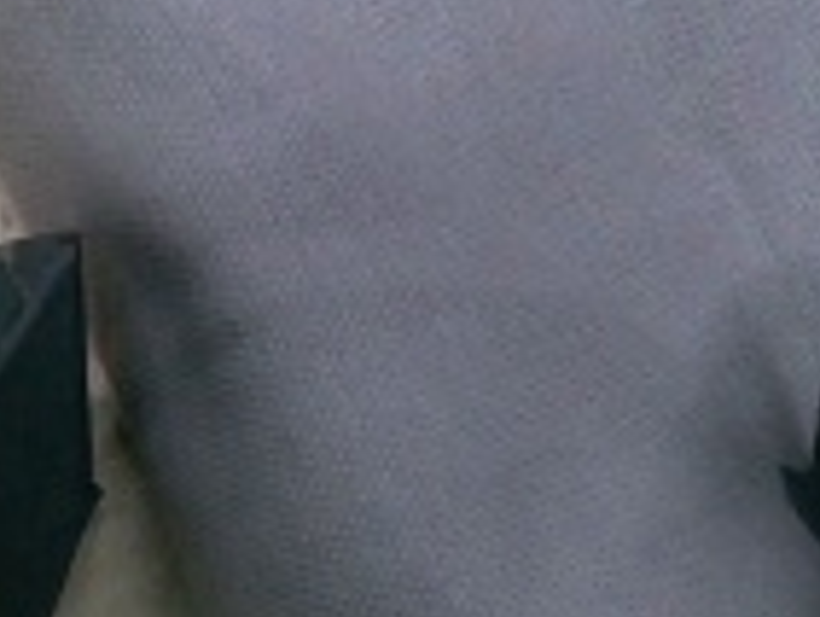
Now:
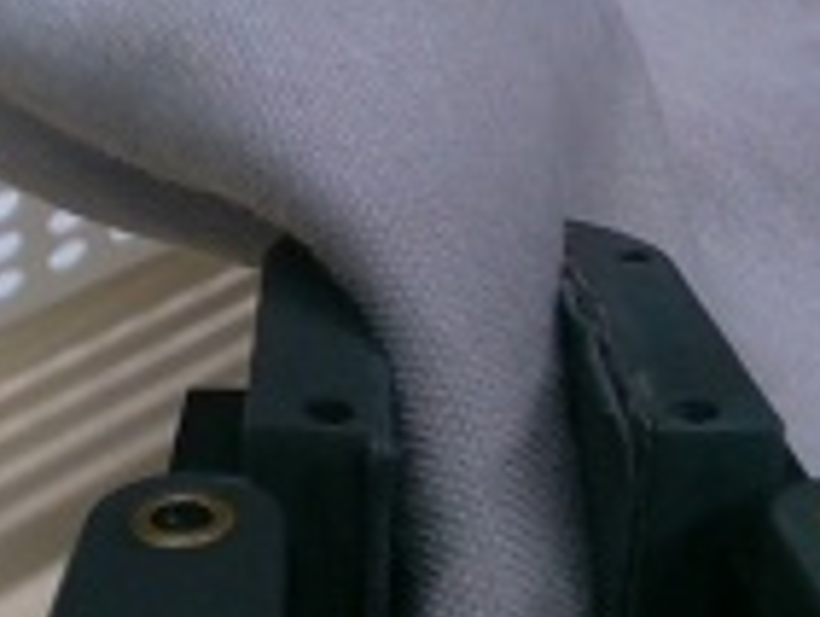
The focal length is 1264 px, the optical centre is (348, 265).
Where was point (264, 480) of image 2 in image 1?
on the gripper
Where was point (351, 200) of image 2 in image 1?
moved
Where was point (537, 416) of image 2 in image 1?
moved
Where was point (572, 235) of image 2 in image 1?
moved
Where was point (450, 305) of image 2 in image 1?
moved
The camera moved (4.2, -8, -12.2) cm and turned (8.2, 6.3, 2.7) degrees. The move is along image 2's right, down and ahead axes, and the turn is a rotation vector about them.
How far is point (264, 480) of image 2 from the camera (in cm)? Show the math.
Same point in image 1: it moves with the camera, so can't triangulate
Depth ~ 7.8 cm
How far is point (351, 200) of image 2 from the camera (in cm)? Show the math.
Same point in image 1: it moved, so can't triangulate
Depth ~ 8.9 cm
